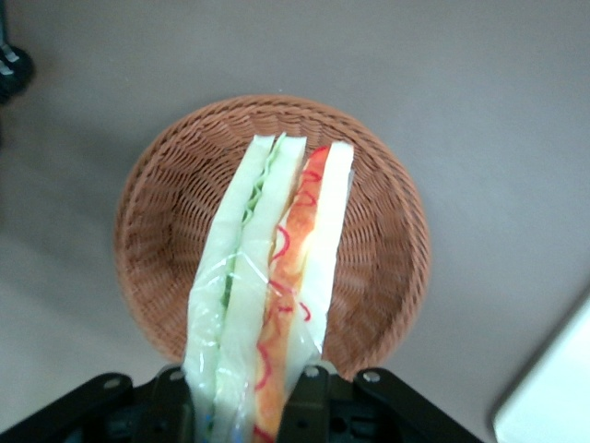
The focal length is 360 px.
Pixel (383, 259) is 1.6 centimeters above the floor.
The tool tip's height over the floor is 21.9 centimeters.
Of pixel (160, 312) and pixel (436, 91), pixel (160, 312) is higher.
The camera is 36.8 centimeters above the floor.
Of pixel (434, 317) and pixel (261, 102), pixel (261, 102) is higher.
